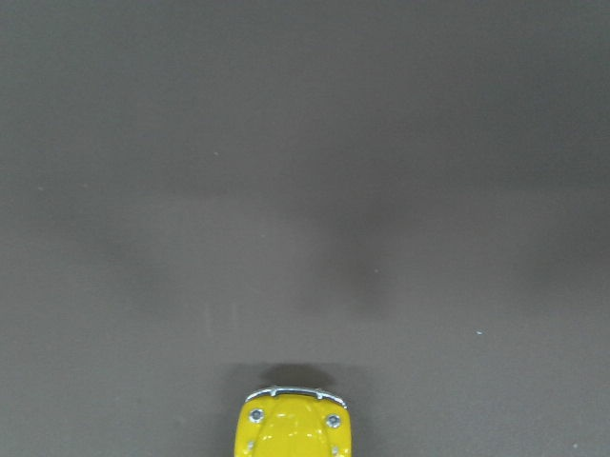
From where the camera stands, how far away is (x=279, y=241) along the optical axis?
0.631ft

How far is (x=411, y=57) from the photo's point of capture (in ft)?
0.608

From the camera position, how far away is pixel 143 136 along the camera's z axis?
0.189m

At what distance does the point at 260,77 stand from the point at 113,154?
0.233 feet

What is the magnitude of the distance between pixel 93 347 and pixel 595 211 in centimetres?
22.7

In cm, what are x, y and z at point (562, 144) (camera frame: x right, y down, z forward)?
(10.9, -3.7, 18.7)

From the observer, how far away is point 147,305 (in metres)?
0.195

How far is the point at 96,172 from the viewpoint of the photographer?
0.190m

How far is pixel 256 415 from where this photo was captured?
18.0 centimetres

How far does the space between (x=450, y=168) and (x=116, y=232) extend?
0.146 metres

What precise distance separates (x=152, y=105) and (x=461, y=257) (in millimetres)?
148

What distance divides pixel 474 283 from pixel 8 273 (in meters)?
0.205

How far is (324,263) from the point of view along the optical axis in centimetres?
19.3

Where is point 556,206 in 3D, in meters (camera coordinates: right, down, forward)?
(0.108, -0.010, 0.189)

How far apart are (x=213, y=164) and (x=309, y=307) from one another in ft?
0.245

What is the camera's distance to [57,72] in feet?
0.614

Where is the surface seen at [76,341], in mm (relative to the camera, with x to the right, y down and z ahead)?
(-102, 49, 197)

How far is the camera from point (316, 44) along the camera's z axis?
0.185m
